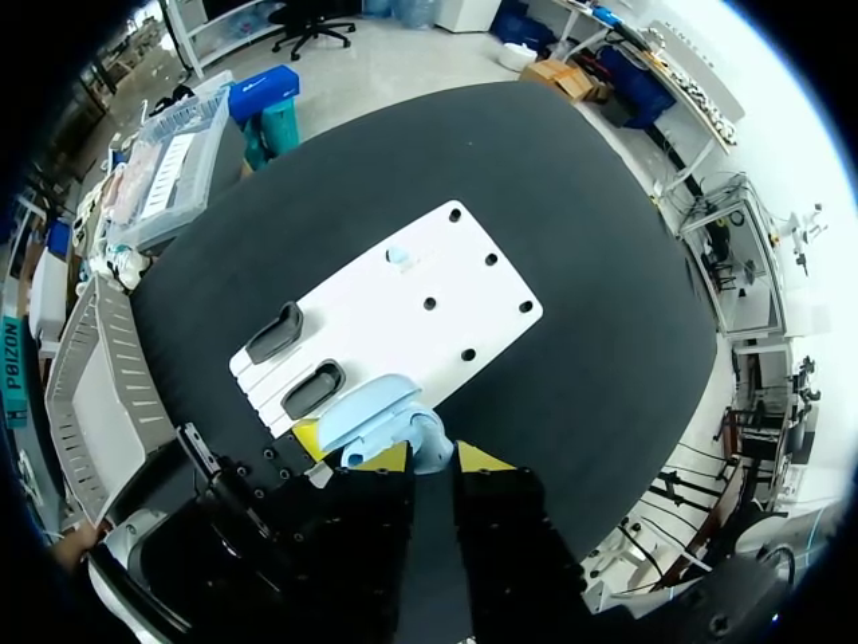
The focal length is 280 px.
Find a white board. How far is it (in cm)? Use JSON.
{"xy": [370, 321], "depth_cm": 25.7}
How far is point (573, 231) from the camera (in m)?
0.317
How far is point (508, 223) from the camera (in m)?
0.300
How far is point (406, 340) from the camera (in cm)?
26.1
